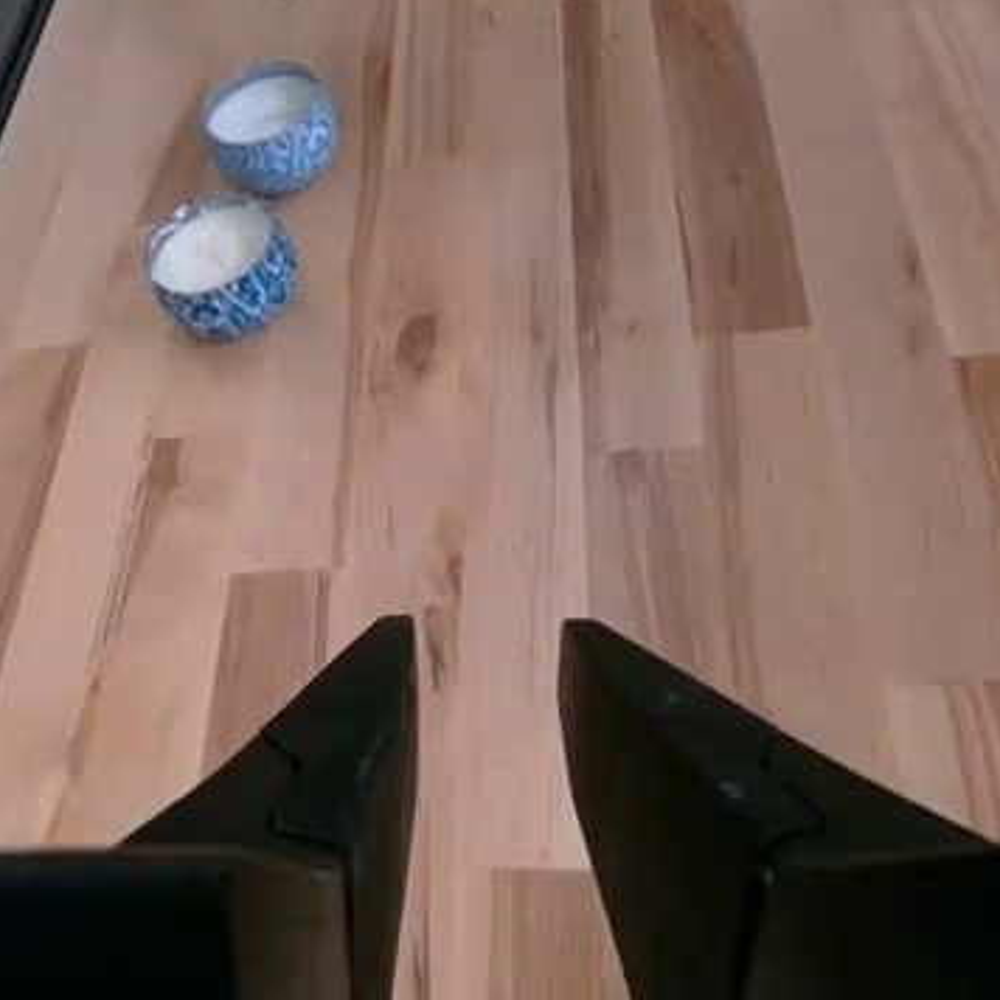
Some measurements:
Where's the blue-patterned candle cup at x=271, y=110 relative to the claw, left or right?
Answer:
left
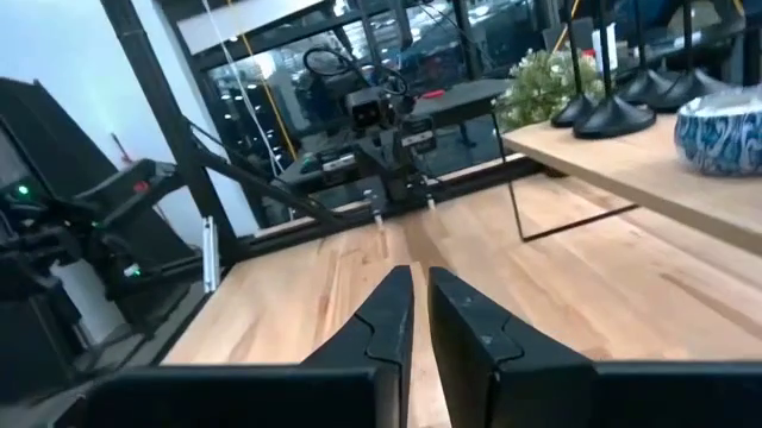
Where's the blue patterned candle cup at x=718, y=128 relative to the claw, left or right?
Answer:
right
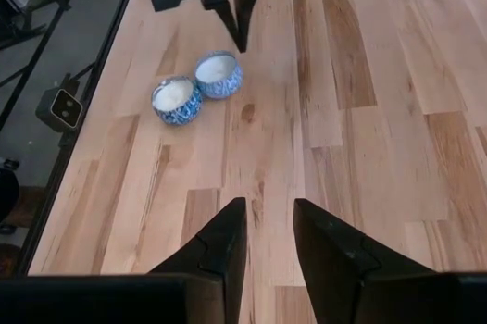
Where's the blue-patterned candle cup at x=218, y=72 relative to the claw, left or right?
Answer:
left
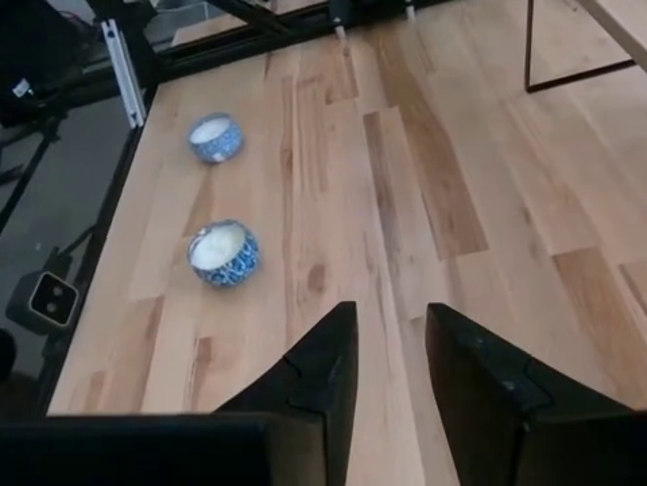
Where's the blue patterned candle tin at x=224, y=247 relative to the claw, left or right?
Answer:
left
